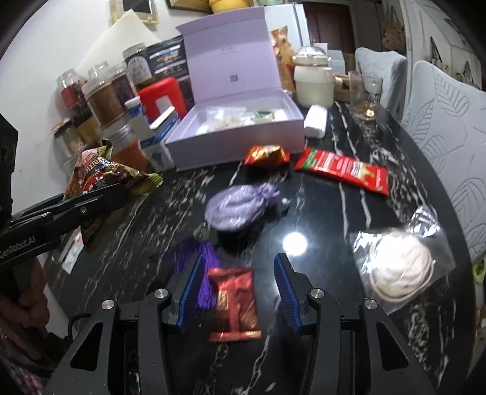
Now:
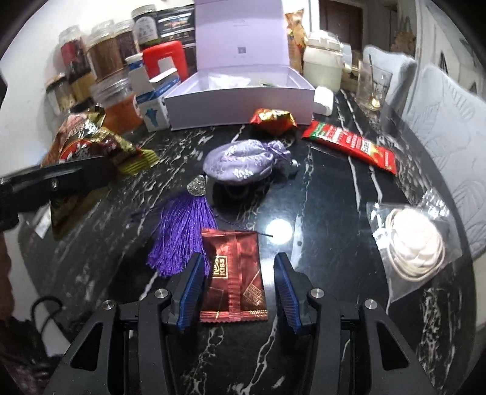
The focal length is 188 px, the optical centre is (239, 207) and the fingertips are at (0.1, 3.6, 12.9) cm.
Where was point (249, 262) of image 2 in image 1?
[245, 295]
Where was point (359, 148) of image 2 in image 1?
[350, 173]
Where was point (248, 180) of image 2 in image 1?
[241, 228]
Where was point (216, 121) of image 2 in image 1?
[216, 159]
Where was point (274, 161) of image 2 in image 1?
[266, 203]
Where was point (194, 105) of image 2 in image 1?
[194, 148]
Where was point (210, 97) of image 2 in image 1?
[207, 140]
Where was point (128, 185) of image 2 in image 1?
[144, 228]
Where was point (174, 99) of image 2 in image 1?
[175, 143]
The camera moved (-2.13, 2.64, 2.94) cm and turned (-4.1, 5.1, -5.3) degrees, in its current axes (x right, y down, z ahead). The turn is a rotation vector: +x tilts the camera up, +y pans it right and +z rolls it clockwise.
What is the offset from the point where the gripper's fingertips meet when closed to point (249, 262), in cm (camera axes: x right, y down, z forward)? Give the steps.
Match in image 1: (245, 295)
Lens distortion: small
Without the rotation = (245, 295) rotated by (4.1, -5.1, 5.3) degrees = (221, 279)
Parallax in x = 221 - 249 = -28 px
Pixels from centre = 221 - 239 = -18 px
Depth = (focal length * move right - pixels from centre * move ahead) / parallax = (188 * (-2.13) - (-18) * 2.94) / (-28) = (-400.44 - (-52.92)) / (-28) = -347.52 / (-28) = 12.4 cm
Right of the camera ~ 0.7 cm
Down from the camera ~ 3.8 cm
Offset = (right, down, depth) - fingertips = (0.7, 3.8, 12.4) - (0.1, 3.6, 12.9) = (0.6, 0.2, -0.5) cm
Between the fingers? yes
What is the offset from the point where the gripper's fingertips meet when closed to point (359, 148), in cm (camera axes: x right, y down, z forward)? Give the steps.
Match in image 1: (350, 173)
Lens distortion: too large to triangulate
Depth by eye ~ 19.3 cm
Right of the camera ~ 15.3 cm
Down from the camera ~ -7.4 cm
Offset = (right, down, depth) - fingertips = (15.3, -7.4, 19.3) - (0.1, 3.6, 12.9) = (15.2, -11.0, 6.4) cm
Between the fingers? no
